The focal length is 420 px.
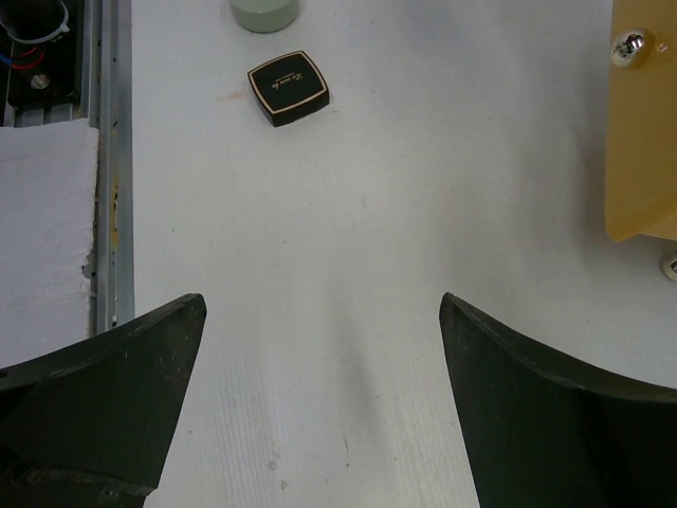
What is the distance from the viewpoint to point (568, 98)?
0.41 m

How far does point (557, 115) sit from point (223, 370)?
38.7 cm

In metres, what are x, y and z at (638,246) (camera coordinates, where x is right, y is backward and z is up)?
(0.257, -0.351, 0.012)

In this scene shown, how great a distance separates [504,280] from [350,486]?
0.658 ft

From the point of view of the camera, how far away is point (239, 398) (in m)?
0.32

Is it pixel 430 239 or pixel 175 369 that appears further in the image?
pixel 430 239

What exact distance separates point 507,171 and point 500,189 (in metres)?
0.02

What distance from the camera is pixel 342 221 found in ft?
1.21

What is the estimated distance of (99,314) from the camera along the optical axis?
13.70 inches

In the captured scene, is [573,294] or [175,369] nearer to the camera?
[175,369]

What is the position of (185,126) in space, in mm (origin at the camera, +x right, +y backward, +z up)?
(-152, -409, 133)

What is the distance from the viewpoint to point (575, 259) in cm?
34.9

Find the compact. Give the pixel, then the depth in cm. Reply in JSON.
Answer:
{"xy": [288, 88], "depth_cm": 39.7}

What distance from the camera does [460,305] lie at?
0.13 m

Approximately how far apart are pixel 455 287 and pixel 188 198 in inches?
9.87

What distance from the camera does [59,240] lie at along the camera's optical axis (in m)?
0.37

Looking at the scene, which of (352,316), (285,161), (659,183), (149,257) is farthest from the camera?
(285,161)

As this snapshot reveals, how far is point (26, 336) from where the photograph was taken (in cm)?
33.8
